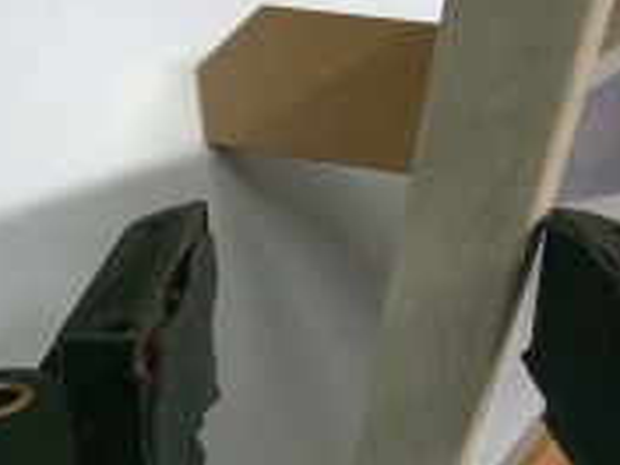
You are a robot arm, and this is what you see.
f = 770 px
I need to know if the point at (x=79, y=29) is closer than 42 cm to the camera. yes
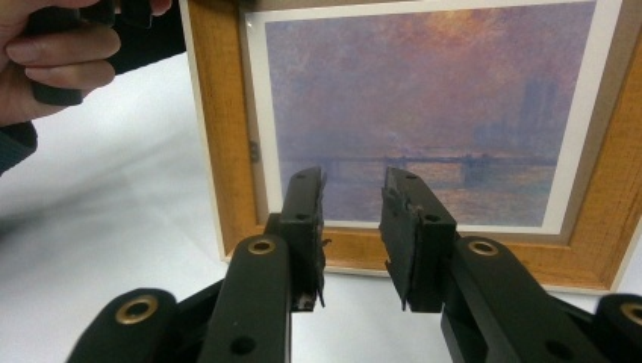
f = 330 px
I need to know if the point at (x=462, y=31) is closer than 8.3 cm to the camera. no
